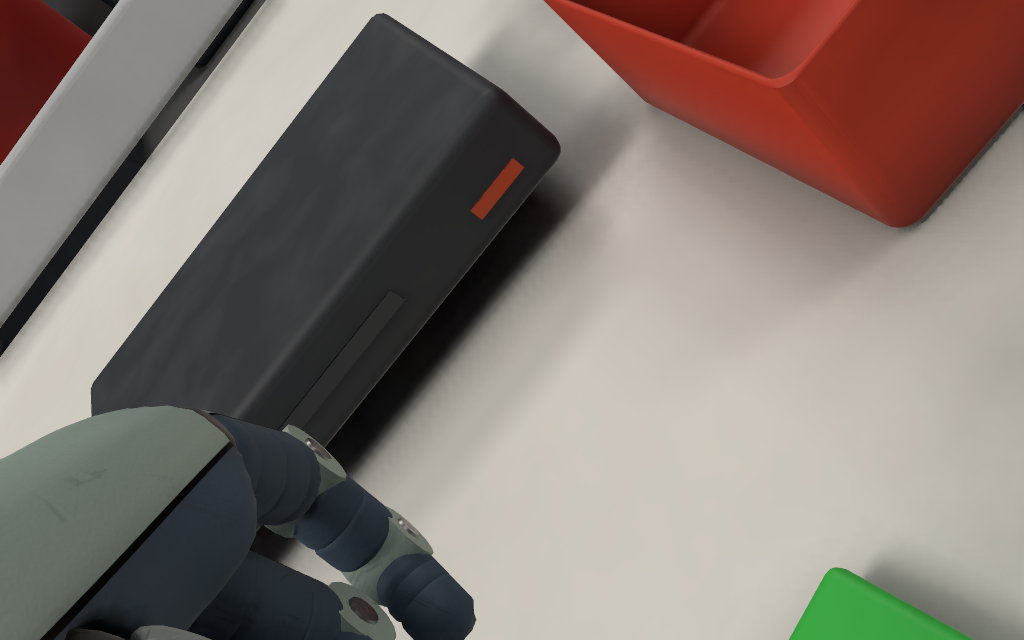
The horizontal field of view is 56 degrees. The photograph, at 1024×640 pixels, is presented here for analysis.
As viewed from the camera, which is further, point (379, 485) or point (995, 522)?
point (379, 485)

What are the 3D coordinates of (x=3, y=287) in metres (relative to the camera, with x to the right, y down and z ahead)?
(-0.595, -0.038, 1.117)

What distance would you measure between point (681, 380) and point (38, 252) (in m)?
0.98

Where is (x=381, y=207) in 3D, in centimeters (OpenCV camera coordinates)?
(-5.8, -5.0, 42.6)

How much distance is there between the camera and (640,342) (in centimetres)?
37.8

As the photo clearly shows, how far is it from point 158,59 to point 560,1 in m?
0.81

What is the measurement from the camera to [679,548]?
317mm

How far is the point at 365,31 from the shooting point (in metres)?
0.56

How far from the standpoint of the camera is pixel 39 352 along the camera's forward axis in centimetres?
103.8

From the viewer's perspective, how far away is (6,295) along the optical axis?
1122 millimetres

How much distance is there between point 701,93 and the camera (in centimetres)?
34.5

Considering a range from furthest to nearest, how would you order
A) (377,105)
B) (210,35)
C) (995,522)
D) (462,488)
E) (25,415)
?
(210,35)
(25,415)
(377,105)
(462,488)
(995,522)

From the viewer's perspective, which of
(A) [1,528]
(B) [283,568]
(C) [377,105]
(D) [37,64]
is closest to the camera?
(A) [1,528]

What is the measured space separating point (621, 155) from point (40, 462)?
1.252 ft

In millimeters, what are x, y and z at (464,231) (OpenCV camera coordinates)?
(-21, -40, 431)

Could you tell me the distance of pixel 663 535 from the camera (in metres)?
0.32

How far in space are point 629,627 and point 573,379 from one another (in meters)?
0.11

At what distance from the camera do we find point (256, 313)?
468mm

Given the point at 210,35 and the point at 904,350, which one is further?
the point at 210,35

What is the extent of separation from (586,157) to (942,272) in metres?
0.21

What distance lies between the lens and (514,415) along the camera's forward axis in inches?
16.20

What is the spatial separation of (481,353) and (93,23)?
22.717ft

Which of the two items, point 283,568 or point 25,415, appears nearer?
point 283,568
